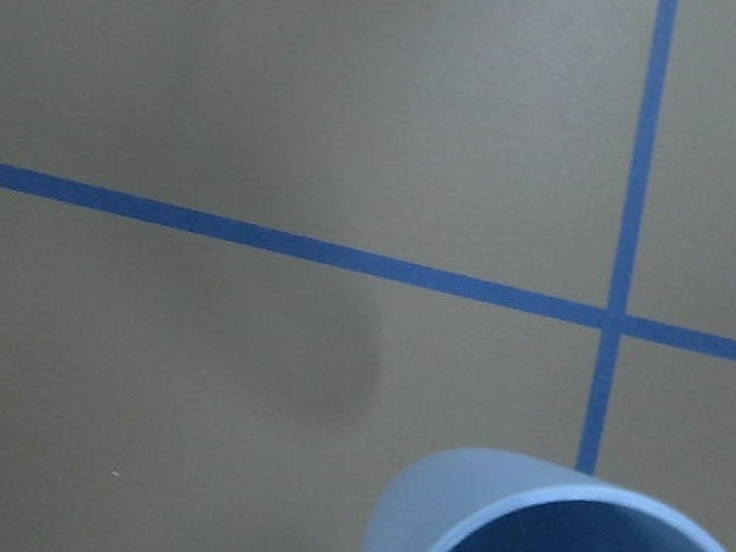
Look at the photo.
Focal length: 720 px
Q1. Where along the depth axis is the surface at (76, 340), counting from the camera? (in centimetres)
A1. 30.5cm

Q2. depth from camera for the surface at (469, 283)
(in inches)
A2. 13.4in

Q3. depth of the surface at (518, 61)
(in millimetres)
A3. 353mm

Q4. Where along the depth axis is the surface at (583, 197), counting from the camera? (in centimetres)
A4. 35.5cm

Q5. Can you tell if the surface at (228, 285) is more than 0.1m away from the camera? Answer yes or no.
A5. Yes

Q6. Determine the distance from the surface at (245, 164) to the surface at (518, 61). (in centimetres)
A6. 14.2cm

